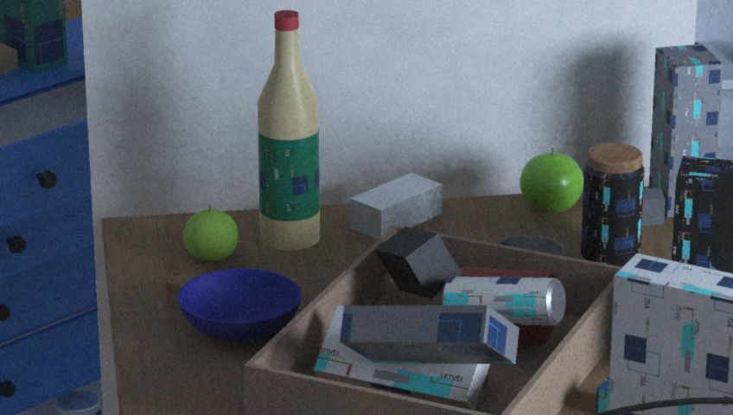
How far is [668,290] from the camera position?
224.2cm

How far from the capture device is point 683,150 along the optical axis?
122.17 inches

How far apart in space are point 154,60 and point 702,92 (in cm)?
70.8

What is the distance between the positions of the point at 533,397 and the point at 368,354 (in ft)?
0.626

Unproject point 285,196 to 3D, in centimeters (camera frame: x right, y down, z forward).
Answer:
(-10.1, -1.3, 302.0)

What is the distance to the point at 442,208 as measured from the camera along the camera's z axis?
316.6 centimetres

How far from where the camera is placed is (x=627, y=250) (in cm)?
298.9

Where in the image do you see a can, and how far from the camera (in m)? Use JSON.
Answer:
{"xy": [510, 297], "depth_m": 2.709}

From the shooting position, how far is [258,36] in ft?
10.374

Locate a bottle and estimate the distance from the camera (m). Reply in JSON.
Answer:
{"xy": [288, 146], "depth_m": 2.992}

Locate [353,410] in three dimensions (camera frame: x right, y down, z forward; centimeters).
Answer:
(-1.4, 21.5, 256.9)

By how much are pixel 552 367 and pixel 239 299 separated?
45.1 centimetres

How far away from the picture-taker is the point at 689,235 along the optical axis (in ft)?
9.108

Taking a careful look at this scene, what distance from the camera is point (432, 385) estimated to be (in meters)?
2.643

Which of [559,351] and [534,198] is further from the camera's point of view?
[534,198]

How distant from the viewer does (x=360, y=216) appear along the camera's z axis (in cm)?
308.9

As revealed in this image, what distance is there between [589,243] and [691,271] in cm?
72.6

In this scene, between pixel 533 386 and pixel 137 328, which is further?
pixel 137 328
